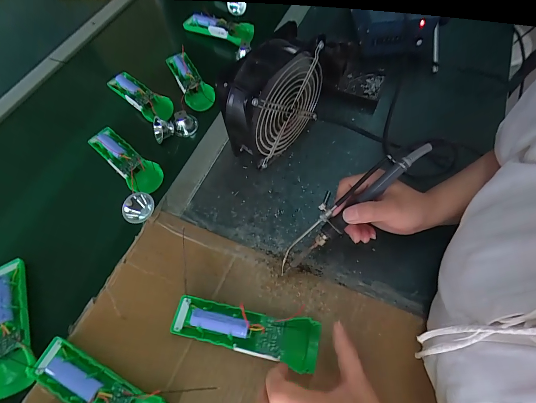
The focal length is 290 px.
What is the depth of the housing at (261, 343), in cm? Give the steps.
Edges: (177, 306), (318, 351)
Real size ≈ 16.1 cm
Apparent size = √((318 − 177)² + (351 − 306)²) = 148 px
Depth = focal length × real size / apparent size = 290 × 16.1 / 148 = 31.5 cm
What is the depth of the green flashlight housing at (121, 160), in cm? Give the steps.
Edges: (101, 129), (156, 190)
Real size ≈ 12.6 cm
Apparent size = √((156 − 101)² + (190 − 129)²) = 82 px
Depth = focal length × real size / apparent size = 290 × 12.6 / 82 = 44.6 cm
